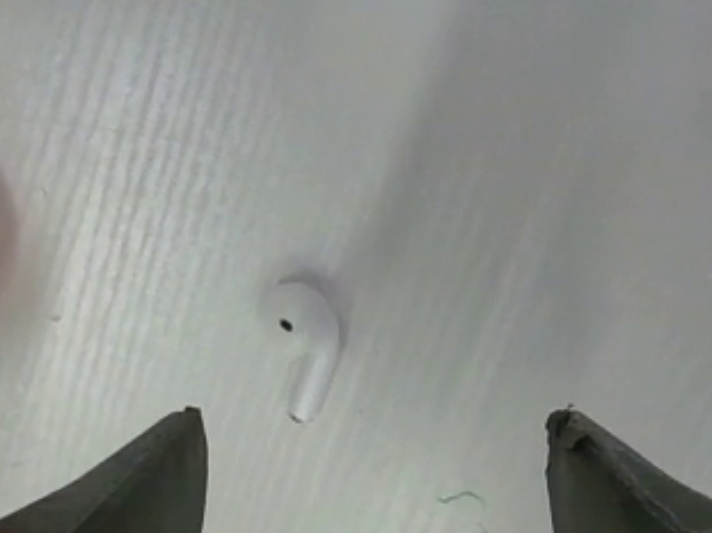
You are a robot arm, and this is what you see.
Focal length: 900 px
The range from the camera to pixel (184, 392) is 206 millimeters.
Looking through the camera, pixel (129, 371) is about 206 millimeters away.
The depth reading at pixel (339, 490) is 210 millimeters.
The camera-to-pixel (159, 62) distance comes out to 189 millimeters.
